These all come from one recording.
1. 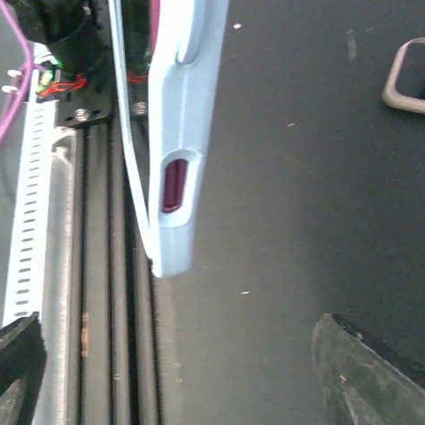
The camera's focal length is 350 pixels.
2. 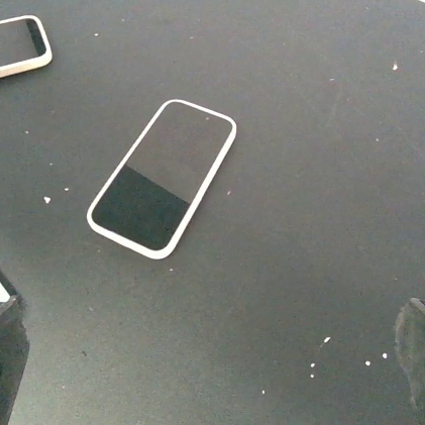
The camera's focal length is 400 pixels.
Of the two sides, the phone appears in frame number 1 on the right.
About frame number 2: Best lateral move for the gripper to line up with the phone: left.
